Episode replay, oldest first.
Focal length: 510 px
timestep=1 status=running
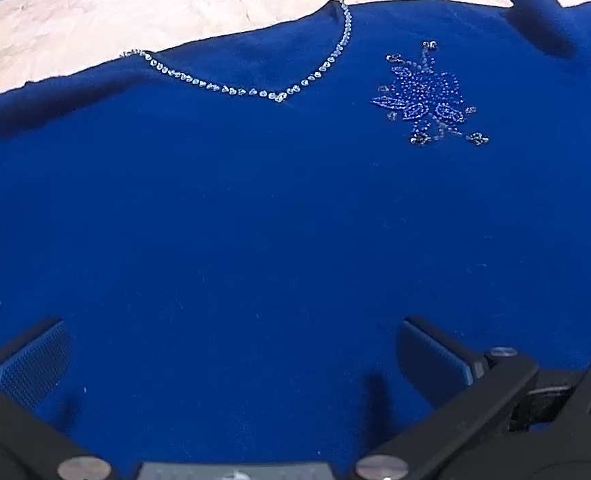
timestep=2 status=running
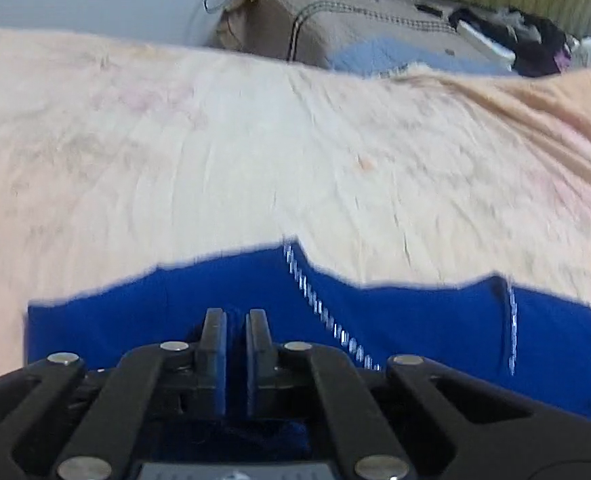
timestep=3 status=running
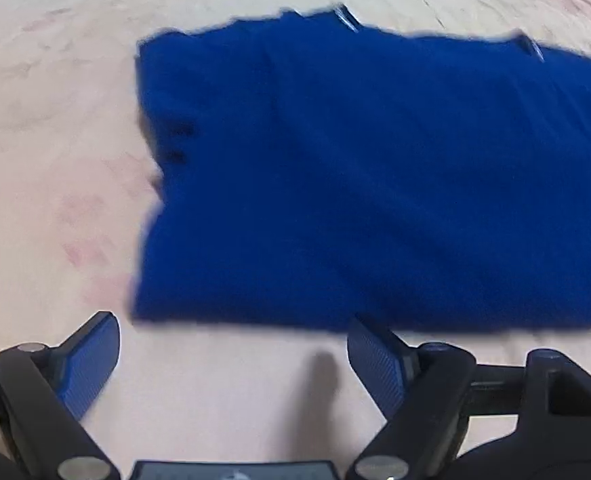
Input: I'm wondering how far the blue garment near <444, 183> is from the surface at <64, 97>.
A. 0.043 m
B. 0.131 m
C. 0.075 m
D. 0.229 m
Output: D
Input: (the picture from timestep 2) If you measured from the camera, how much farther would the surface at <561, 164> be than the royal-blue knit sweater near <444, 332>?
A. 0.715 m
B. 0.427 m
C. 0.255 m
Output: C
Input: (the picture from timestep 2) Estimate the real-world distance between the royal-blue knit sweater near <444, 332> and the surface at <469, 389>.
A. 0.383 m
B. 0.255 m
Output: B
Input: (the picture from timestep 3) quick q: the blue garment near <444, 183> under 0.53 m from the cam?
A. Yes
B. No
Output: A
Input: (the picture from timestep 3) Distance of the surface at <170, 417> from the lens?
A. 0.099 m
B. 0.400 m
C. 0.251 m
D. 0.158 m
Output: D
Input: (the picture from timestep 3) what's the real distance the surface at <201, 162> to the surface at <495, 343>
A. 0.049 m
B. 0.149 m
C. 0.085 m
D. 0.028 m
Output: B
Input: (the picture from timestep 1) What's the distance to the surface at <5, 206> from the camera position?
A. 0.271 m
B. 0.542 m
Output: A
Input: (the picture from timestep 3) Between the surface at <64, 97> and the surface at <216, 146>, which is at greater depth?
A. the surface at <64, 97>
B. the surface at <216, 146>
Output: A
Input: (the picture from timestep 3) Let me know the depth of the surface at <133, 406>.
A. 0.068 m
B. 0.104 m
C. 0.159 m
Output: C
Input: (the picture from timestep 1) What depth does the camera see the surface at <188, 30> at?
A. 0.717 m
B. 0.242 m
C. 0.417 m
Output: C
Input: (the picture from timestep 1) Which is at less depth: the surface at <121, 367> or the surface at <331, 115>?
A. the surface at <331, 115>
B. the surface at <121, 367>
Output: B
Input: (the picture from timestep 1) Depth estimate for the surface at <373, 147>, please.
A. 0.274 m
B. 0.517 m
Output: A
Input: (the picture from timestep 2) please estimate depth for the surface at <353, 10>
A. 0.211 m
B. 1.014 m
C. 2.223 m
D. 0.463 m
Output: B
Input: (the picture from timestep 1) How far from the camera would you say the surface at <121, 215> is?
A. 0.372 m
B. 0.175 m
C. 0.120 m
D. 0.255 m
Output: D
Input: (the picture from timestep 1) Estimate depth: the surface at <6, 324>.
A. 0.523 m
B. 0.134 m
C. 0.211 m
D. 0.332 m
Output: C
